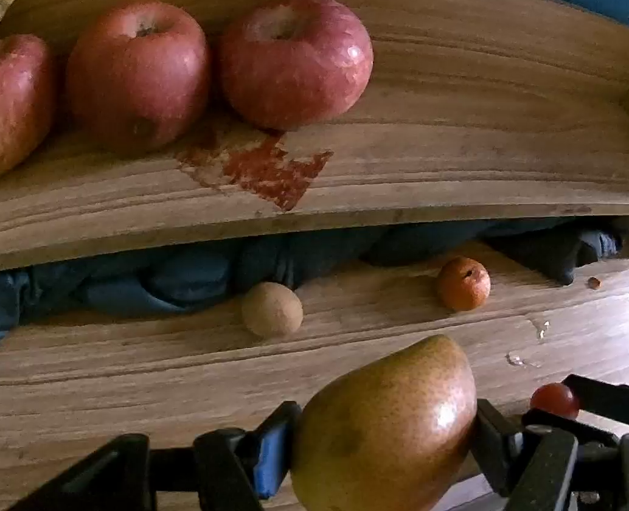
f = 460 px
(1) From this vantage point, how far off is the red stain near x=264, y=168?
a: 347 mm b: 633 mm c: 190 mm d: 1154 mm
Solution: c: 190 mm
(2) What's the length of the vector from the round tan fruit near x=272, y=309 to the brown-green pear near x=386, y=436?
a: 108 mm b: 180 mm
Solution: a: 108 mm
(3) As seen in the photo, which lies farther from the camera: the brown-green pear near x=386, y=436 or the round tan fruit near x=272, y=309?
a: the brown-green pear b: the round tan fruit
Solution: b: the round tan fruit
